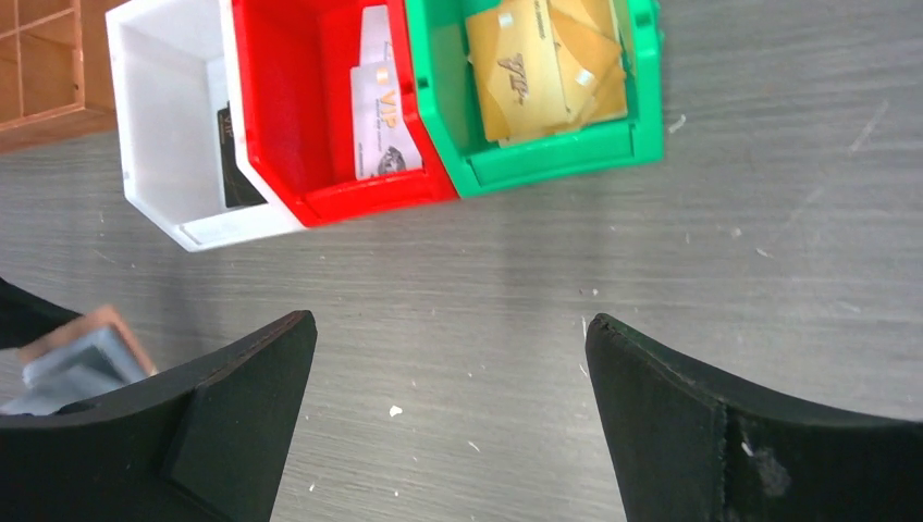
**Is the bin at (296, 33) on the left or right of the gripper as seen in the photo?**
Pretty sure it's left.

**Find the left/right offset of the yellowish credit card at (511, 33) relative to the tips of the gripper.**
Around 39 mm to the right.

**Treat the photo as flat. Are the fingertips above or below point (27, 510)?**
In the photo, the fingertips are above point (27, 510).

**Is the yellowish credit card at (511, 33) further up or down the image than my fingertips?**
The yellowish credit card at (511, 33) is further up in the image.

